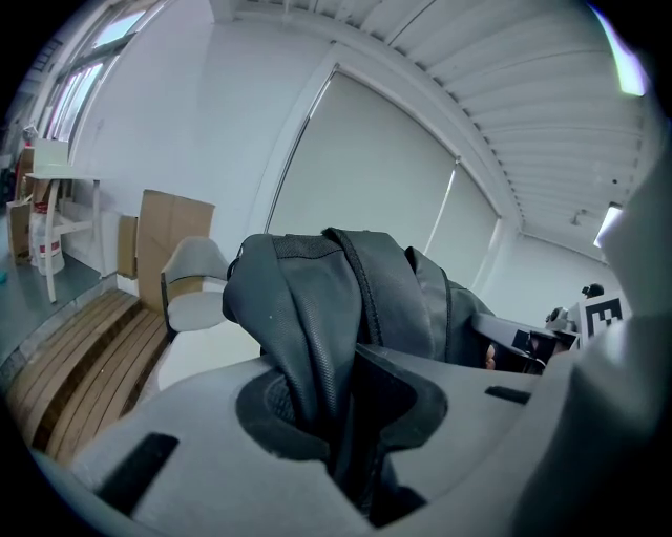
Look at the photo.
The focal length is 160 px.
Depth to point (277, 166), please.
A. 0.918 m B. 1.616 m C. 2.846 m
A. 0.918 m
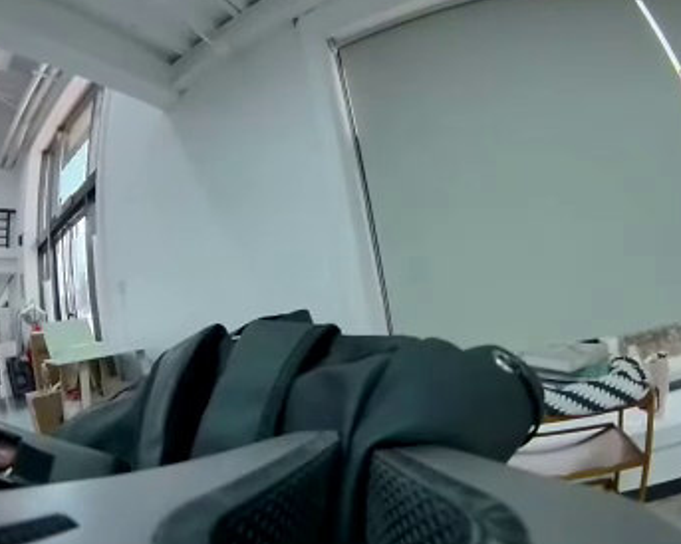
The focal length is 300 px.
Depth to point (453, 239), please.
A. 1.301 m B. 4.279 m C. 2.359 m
A. 1.301 m
